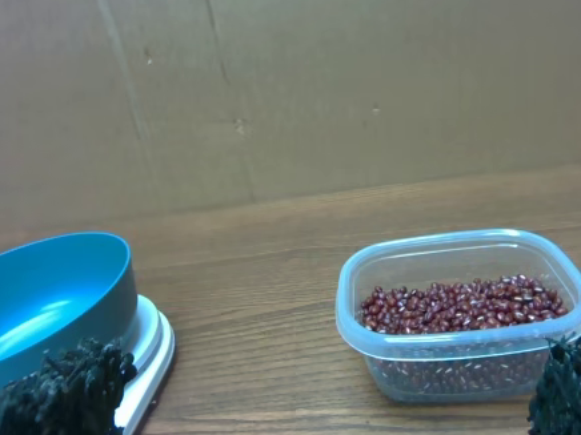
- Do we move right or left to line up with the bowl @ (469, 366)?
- right
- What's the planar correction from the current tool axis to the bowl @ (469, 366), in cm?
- right 8.0cm; down 12.4cm
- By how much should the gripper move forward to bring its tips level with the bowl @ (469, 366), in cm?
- 12.5cm
